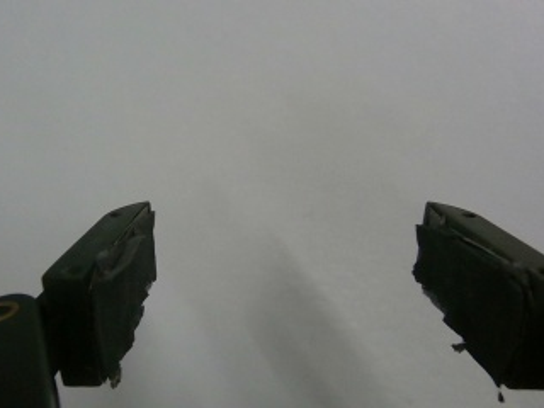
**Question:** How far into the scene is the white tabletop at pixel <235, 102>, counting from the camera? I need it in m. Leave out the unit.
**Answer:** 0.189

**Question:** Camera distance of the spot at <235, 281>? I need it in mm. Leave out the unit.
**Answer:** 150

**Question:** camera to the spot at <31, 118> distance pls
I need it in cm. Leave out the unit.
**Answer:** 17.3

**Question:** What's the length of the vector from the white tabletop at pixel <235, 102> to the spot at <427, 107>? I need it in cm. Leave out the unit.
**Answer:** 10.3

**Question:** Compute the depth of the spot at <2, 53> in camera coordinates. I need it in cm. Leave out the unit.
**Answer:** 18.7

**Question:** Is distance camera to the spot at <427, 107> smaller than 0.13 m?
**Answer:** no

